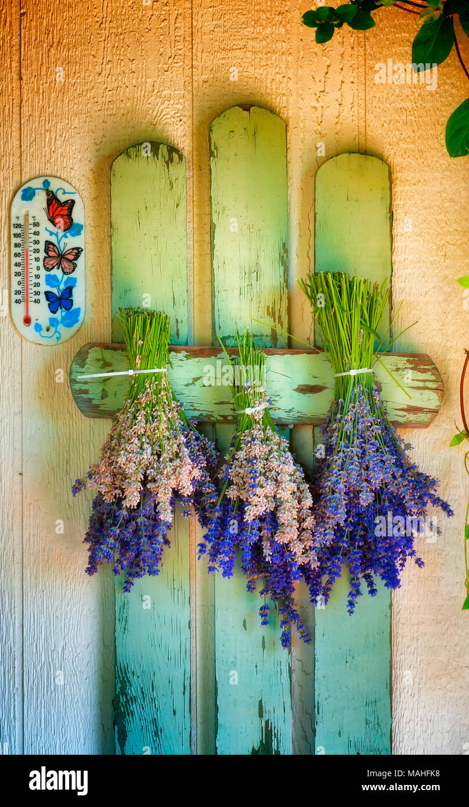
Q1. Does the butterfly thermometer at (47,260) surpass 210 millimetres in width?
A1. No.

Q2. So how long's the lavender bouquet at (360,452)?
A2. My estimate is 376 millimetres.

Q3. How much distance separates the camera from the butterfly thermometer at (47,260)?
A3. Roughly 852 millimetres from the viewpoint.

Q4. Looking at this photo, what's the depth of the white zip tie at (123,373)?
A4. The white zip tie at (123,373) sits about 796 millimetres away.

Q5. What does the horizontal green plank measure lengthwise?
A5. About 462 millimetres.

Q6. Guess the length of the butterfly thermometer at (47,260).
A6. Somewhere around 212 millimetres.

